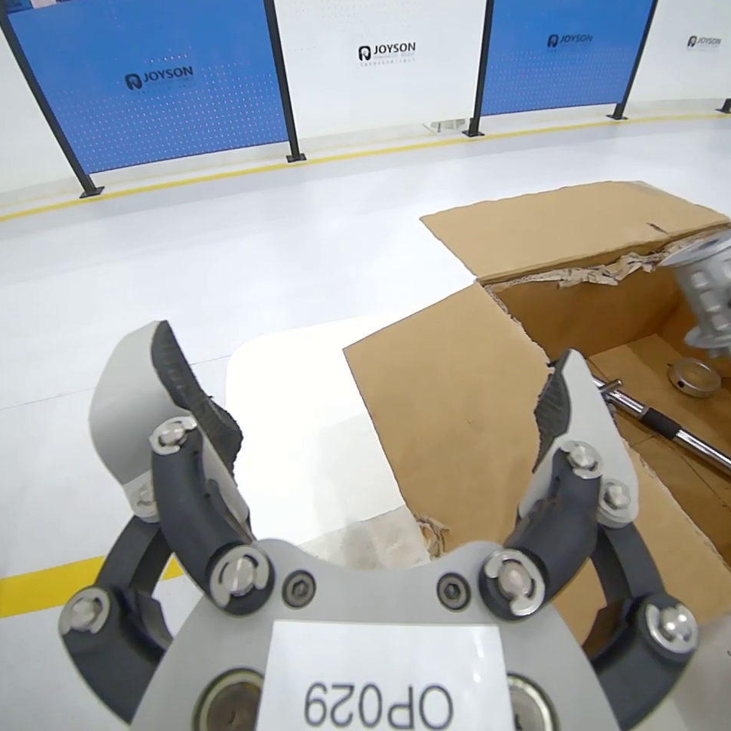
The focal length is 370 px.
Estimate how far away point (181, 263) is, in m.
1.751
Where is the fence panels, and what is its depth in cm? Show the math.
Position in the image: (148, 98)
Edges: (39, 87), (272, 49)
Span in the image = √((272 - 39)² + (87 - 49)²) = 236 px
Physical span ≈ 139.1 cm
Distance = focal length × physical span / span in the image = 370 × 139.1 / 236 = 218.1 cm
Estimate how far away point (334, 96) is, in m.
2.466
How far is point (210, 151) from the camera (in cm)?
247.9
